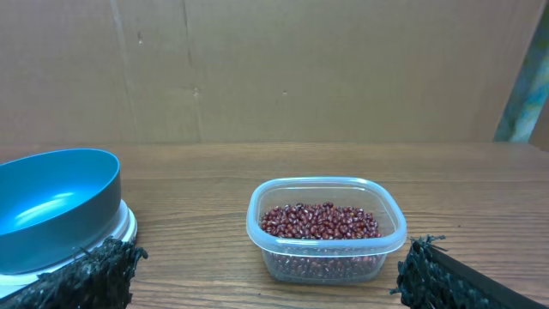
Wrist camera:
Q: what is distance of the spot at pixel [413, 225] to the camera
[1] 267 centimeters
[2] 139 centimeters
[3] 72 centimeters
[4] 37 centimeters
A: 4
Q: Find the distance between the spot at pixel [76, 252] and the spot at pixel [471, 15].
[1] 72 centimeters
[2] 292 centimeters
[3] 145 centimeters
A: 1
Q: which one closer to camera, the spot at pixel [123, 158] or the spot at pixel [76, 252]?
[1] the spot at pixel [123, 158]
[2] the spot at pixel [76, 252]
A: 2
Q: how far away is the spot at pixel [473, 51] from the spot at pixel [123, 158]
[1] 36 centimeters
[2] 74 centimeters
A: 2
Q: How far is the spot at pixel [452, 242] from me, looking through this camera?
[1] 73 centimeters
[2] 34 centimeters
A: 2
Q: Depth estimate for the spot at pixel [329, 215], please.
[1] 152 centimeters
[2] 70 centimeters
[3] 32 centimeters
[4] 15 centimeters
A: 3
